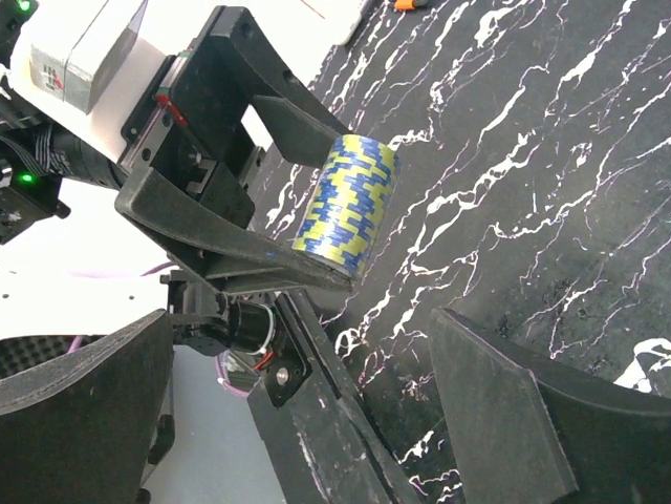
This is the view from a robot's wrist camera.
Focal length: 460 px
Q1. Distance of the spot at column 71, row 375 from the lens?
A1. That's 8.4 cm.

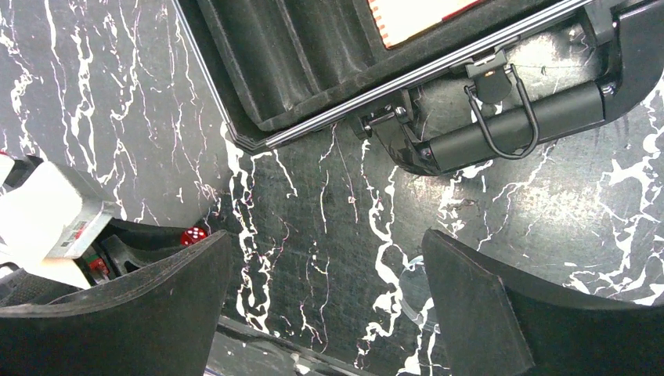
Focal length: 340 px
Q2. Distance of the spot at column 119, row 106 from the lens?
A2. That's 33.9 cm.

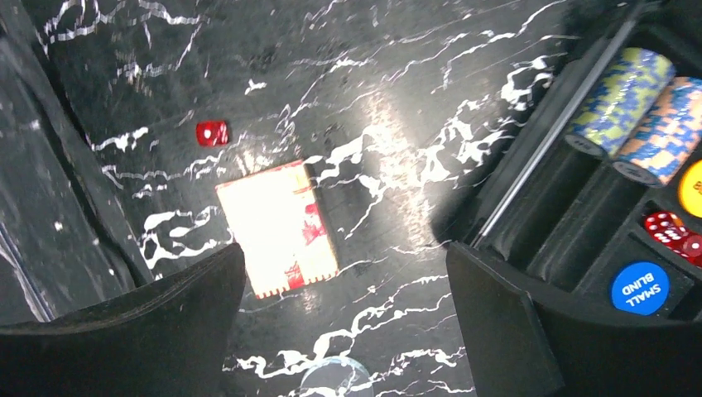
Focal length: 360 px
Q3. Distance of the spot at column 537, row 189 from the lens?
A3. That's 27.9 cm.

